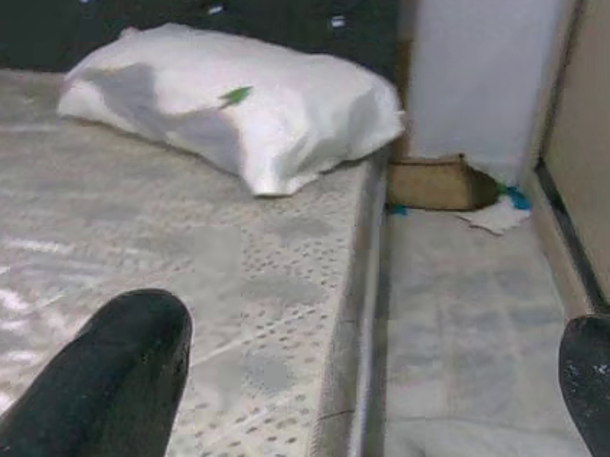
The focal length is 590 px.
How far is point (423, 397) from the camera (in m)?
1.161
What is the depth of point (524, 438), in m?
1.093
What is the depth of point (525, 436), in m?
1.099
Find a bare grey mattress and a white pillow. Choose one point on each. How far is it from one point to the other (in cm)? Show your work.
Bare grey mattress: at (18, 215), depth ≈ 84.7 cm
White pillow: at (273, 114), depth ≈ 92.7 cm
Gap across the image ≈ 39.7 cm
Depth gap = 92.7 − 84.7 = 8.0 cm
Total distance = √(gap across the image² + depth gap²) = √(39.7² + 8.0²) = 40.5 cm
